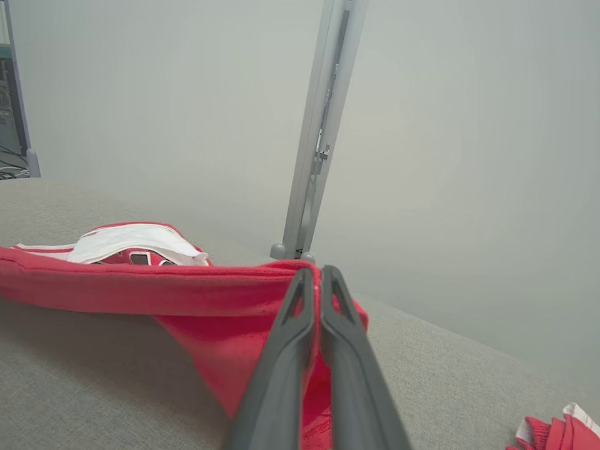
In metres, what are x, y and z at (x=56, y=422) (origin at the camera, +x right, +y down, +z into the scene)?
(-0.161, 0.130, 0.195)

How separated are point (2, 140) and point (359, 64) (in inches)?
61.46

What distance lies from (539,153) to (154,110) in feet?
2.710

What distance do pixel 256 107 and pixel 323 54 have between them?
17.4 centimetres

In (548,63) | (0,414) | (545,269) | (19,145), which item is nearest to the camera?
(0,414)

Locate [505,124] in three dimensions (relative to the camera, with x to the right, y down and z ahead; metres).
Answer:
(0.342, -0.167, 0.509)

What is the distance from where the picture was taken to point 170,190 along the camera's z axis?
0.854 metres

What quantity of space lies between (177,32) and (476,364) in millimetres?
833

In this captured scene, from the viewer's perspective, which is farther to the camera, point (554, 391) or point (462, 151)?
point (462, 151)

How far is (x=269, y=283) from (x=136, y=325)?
0.211 m

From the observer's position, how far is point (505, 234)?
550mm

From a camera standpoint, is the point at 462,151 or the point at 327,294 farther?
the point at 462,151

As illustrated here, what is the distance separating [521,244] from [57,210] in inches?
30.05

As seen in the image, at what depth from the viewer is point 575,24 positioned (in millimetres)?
440

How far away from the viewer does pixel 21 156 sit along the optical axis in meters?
1.347

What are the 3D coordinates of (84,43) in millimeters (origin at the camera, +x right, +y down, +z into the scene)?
(-551, -463, 828)

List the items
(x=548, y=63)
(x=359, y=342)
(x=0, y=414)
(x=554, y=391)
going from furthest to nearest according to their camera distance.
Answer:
(x=548, y=63) > (x=554, y=391) > (x=0, y=414) > (x=359, y=342)

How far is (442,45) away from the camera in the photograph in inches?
20.46

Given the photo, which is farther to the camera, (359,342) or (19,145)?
(19,145)

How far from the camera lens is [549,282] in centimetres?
53.8

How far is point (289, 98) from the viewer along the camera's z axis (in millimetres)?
649

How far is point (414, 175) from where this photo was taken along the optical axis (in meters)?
0.592

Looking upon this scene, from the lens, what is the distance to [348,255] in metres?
0.700
